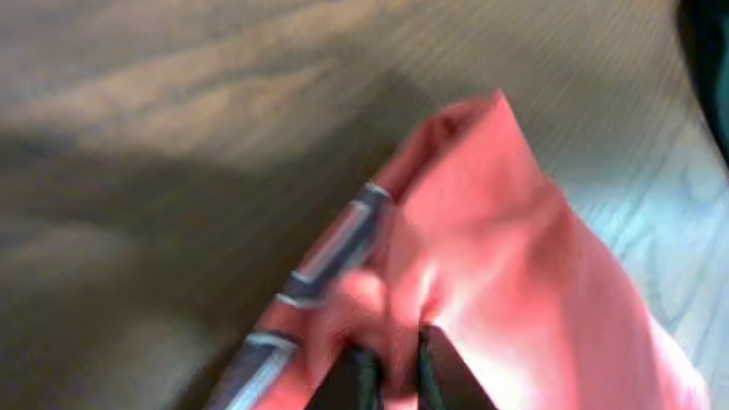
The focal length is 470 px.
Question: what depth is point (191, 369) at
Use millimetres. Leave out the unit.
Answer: 136

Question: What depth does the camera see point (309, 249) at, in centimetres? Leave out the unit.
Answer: 16.0

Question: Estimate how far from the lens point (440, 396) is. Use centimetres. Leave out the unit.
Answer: 6.6

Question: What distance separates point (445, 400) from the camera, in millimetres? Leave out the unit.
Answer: 64

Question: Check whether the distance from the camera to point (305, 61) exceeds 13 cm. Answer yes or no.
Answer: Yes

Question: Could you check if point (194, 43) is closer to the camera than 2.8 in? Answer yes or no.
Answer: No

